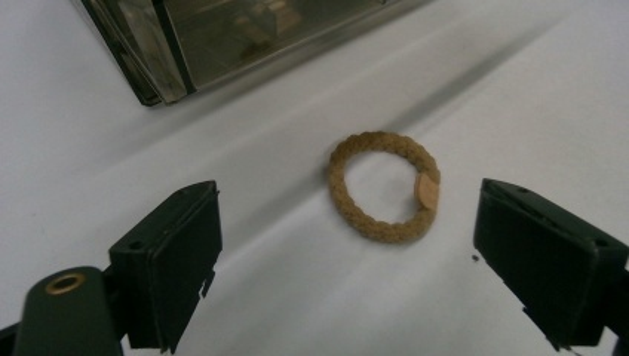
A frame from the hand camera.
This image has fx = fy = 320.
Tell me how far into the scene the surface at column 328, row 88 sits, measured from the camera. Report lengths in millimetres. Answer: about 184 mm
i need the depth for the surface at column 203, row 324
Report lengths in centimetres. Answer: about 12.2 cm
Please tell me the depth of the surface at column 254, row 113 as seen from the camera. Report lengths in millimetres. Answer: about 172 mm
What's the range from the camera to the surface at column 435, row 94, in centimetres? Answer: about 18.8 cm
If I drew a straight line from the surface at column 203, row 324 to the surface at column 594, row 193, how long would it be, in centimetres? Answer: about 19.5 cm
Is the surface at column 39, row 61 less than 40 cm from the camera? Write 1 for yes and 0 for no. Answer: 1
